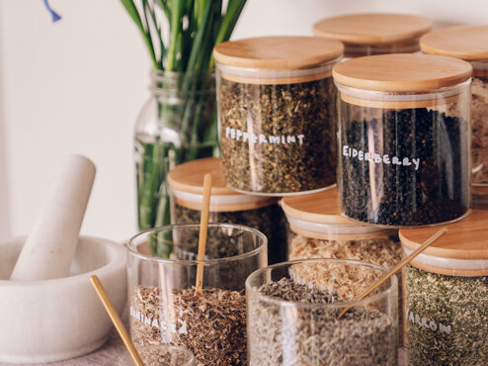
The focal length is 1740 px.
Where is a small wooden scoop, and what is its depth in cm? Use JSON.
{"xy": [126, 341], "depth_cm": 114.7}
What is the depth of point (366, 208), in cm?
121.6
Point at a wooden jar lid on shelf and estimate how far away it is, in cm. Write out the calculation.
Location: (401, 73)
Endpoints: (333, 73), (470, 72)
Size in the image = √((470 - 333)² + (73 - 72)²) = 137 px
Actual size ≈ 9.6 cm
Distance from the camera = focal length · actual size / size in the image = 1740 · 9.6 / 137 = 121.9 cm
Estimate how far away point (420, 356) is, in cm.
120.5
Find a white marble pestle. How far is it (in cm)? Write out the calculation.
Location: (57, 224)
Endpoints: (34, 280), (85, 157)
Size in the image = √((85 - 34)² + (280 - 157)²) = 133 px
Actual size ≈ 10.2 cm
Distance from the camera = focal length · actual size / size in the image = 1740 · 10.2 / 133 = 133.4 cm
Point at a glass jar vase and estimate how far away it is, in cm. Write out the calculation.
Location: (171, 137)
Endpoints: (139, 228), (197, 71)
Size in the image = √((197 - 139)² + (228 - 71)²) = 167 px
Actual size ≈ 13.9 cm
Distance from the camera = focal length · actual size / size in the image = 1740 · 13.9 / 167 = 144.8 cm
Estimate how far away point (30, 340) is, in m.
1.268
